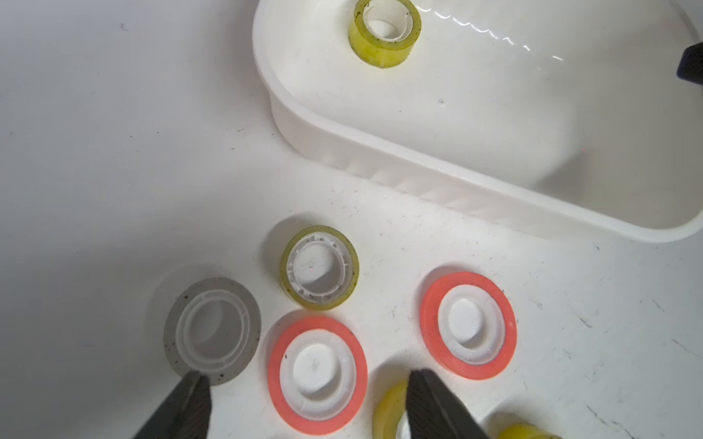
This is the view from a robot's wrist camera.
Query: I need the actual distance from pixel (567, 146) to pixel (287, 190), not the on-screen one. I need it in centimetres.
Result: approx. 20.2 centimetres
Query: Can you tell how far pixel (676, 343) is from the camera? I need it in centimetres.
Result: approx. 24.5 centimetres
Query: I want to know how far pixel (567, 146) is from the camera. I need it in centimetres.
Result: approx. 26.0 centimetres
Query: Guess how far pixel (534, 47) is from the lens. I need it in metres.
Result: approx. 0.275 metres
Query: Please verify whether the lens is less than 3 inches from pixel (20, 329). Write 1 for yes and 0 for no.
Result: 0
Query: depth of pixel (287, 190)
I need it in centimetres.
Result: approx. 20.7 centimetres
